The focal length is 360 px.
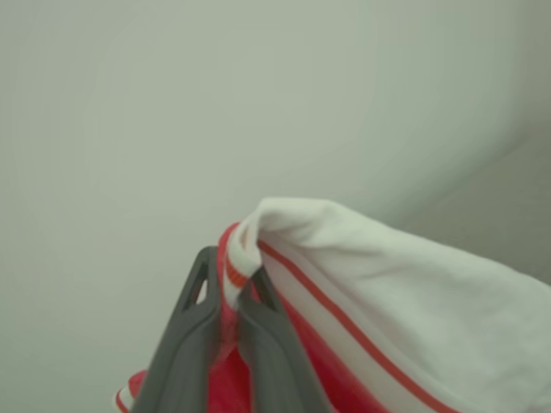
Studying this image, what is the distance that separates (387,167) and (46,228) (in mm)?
824

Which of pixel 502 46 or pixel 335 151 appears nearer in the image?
pixel 335 151

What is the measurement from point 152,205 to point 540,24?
129.6cm

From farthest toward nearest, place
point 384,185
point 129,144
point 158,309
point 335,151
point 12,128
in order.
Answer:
point 384,185 → point 335,151 → point 158,309 → point 129,144 → point 12,128

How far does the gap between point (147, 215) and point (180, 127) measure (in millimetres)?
178

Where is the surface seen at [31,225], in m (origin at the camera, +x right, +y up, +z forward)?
(-0.413, -0.031, 0.559)

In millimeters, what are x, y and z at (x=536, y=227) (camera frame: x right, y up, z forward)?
(446, -36, 648)

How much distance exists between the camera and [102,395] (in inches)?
27.23

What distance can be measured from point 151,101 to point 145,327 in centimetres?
45.6

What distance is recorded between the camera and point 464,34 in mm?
1017

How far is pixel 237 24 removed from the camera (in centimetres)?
66.9

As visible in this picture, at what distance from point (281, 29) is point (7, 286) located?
0.69 meters

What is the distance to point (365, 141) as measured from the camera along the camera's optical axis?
0.93 meters

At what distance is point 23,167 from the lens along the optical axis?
53.4 centimetres

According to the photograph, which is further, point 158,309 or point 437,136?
point 437,136

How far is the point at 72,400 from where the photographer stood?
657mm

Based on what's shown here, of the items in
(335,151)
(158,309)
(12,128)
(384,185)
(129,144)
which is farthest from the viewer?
(384,185)

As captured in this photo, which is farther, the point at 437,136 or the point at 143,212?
the point at 437,136

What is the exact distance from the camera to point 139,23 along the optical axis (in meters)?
0.58

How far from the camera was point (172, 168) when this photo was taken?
67.2cm

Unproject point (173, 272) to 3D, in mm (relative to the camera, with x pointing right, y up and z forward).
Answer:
(-213, -138, 724)

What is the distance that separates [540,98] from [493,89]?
11.09 inches

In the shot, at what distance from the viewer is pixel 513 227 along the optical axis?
0.66 meters
